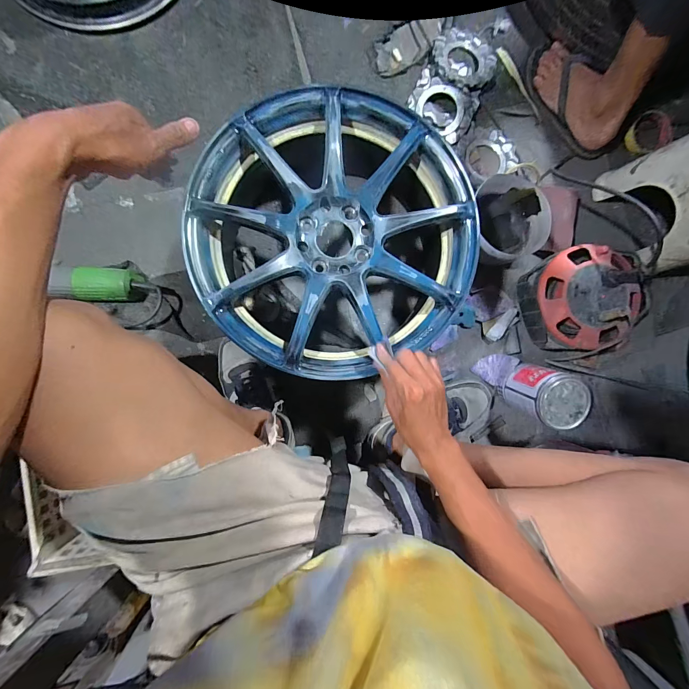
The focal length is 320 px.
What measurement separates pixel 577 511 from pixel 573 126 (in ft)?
2.387

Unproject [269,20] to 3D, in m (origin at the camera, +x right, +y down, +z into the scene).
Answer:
(-0.152, -0.655, 0.656)

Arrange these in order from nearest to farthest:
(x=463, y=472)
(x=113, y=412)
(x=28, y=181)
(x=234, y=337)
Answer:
(x=28, y=181) → (x=113, y=412) → (x=463, y=472) → (x=234, y=337)

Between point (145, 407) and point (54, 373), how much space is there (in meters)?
0.066

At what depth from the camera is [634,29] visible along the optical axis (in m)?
0.528

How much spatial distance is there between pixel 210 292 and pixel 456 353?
49.0 cm

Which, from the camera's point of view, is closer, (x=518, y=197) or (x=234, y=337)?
(x=234, y=337)

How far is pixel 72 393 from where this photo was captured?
24.2 cm

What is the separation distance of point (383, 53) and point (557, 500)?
0.865 metres

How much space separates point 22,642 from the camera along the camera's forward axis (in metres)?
0.386

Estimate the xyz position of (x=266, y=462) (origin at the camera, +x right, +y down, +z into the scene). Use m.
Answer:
(-0.086, 0.131, 0.359)

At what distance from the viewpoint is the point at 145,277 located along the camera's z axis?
2.174ft

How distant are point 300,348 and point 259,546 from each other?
0.245m

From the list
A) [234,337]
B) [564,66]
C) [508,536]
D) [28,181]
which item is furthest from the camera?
[564,66]

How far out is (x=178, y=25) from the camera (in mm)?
657

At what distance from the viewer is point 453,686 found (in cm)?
17.2

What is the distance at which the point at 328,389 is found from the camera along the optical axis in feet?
2.271

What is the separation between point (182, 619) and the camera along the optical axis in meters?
0.297

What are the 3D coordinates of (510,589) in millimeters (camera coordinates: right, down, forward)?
(161, 238, 314)

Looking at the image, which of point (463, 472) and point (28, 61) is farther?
point (28, 61)

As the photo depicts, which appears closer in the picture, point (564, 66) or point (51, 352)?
point (51, 352)

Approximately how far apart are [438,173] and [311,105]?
0.719ft

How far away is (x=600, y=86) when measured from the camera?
0.601m
